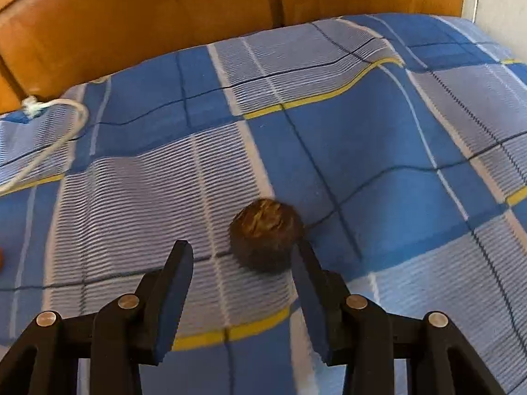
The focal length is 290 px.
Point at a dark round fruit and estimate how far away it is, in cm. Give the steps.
Pixel: (264, 233)
Opposite edges: (250, 268), (278, 201)
Apparent span = sqrt((278 - 250)**2 + (268 - 201)**2) = 73 px
Actual span ~ 3.9 cm
Depth = focal length * actual span / apparent span = 290 * 3.9 / 73 = 15.5 cm
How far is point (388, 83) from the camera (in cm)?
20.6
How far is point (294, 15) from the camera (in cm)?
34.1
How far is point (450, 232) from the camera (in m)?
0.134
